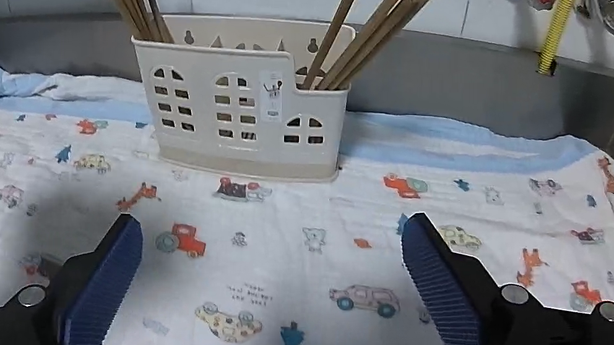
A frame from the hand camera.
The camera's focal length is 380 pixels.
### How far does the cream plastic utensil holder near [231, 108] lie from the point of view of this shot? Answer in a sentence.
The distance from the camera to the cream plastic utensil holder near [231, 108] comes out to 0.338 metres.

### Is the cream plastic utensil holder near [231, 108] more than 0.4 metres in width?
No

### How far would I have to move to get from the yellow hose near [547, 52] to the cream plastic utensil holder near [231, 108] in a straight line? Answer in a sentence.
In the real scene, the yellow hose near [547, 52] and the cream plastic utensil holder near [231, 108] are separated by 0.387 metres, point to point.

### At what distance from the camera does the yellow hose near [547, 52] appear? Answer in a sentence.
Seen from the camera, the yellow hose near [547, 52] lies at a depth of 0.376 metres.

